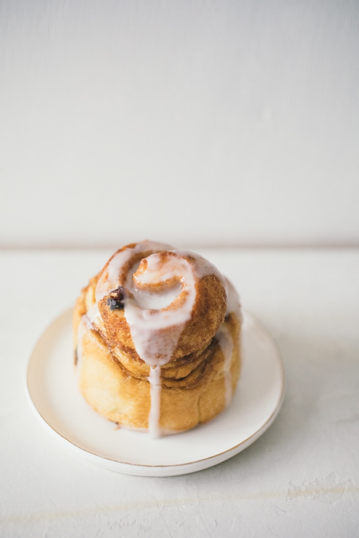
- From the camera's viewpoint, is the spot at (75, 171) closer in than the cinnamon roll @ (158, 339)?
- No.
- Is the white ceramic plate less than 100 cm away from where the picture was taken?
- Yes.
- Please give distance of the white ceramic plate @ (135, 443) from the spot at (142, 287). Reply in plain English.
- The distance from the white ceramic plate @ (135, 443) to the spot at (142, 287) is 8.9 cm.
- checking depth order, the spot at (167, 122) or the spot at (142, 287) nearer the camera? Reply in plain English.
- Weighing the spot at (167, 122) against the spot at (142, 287) for camera distance, the nearer is the spot at (142, 287).
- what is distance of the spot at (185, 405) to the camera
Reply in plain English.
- The spot at (185, 405) is at a depth of 40.6 cm.
